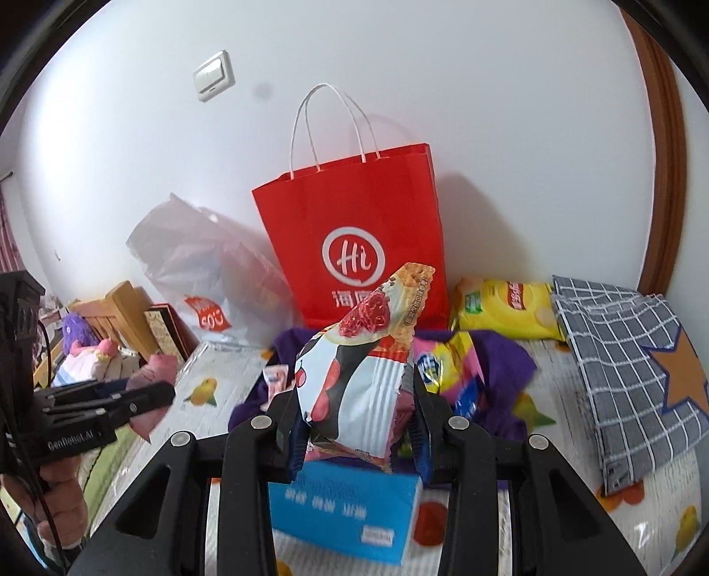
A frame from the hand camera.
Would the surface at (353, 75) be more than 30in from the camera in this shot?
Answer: nope
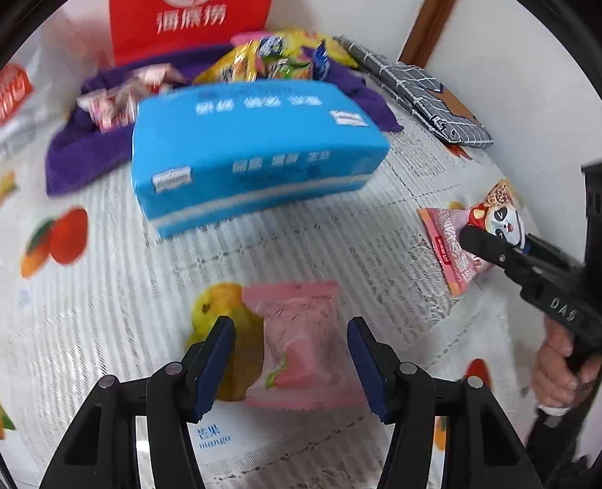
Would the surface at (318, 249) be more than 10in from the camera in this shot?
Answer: nope
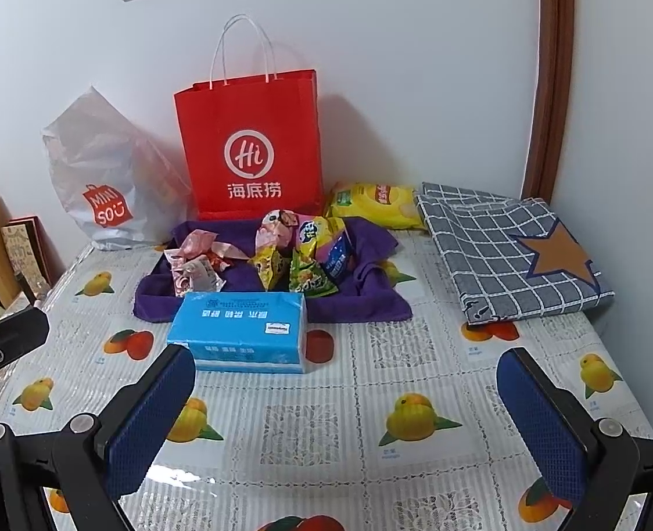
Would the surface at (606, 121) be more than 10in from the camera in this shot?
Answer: yep
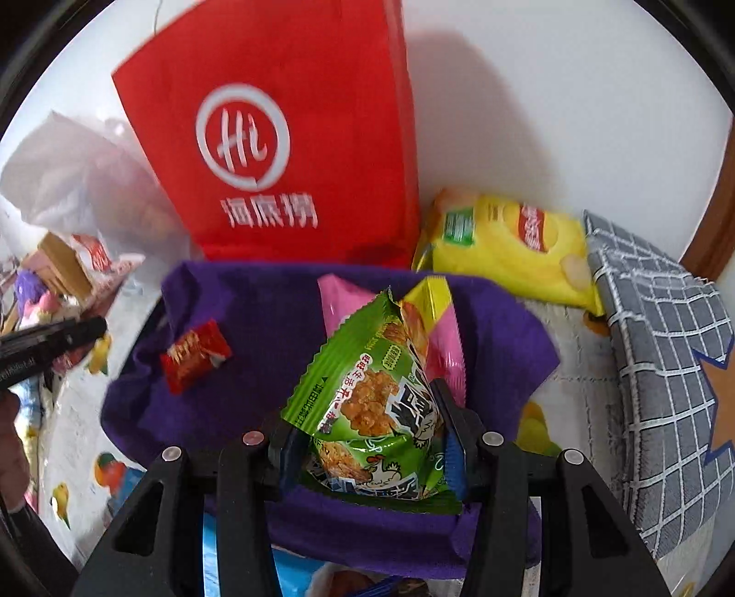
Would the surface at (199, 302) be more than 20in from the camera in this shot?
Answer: nope
